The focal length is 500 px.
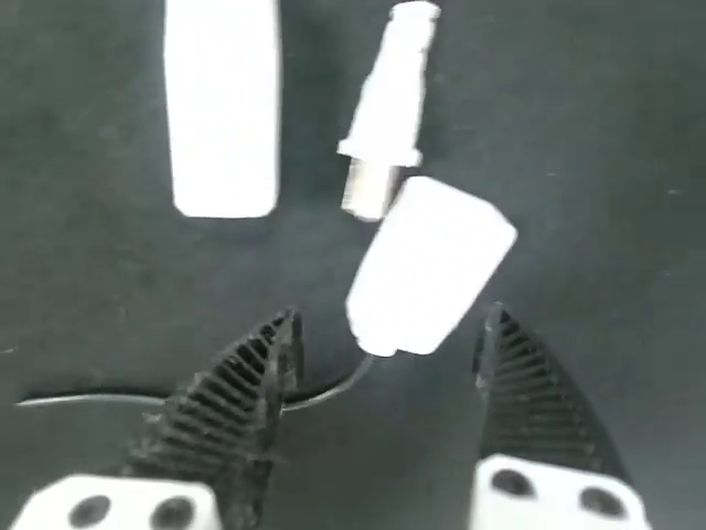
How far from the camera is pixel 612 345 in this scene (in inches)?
7.34

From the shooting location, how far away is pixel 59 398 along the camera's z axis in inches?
6.95

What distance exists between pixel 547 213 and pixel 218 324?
0.367 feet

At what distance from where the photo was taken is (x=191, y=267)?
15.7 centimetres

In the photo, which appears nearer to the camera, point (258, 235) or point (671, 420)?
point (258, 235)

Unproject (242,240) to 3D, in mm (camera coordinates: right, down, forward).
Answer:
(-32, -6, 153)

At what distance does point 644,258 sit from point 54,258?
189 millimetres

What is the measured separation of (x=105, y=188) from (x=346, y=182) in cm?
7.0

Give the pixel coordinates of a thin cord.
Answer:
[323,395]

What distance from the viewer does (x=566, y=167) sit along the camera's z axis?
0.15 meters

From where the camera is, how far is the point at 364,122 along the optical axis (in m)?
0.13

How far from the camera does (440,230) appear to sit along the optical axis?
14.9cm

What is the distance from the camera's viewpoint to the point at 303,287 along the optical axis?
0.16 meters

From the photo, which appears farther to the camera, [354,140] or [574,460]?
[354,140]

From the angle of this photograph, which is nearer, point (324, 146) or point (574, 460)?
point (574, 460)

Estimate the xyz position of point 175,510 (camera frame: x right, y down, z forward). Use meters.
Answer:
(-0.025, 0.037, 0.073)

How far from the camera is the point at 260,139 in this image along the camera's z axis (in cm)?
11.8

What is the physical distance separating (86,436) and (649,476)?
0.23 meters
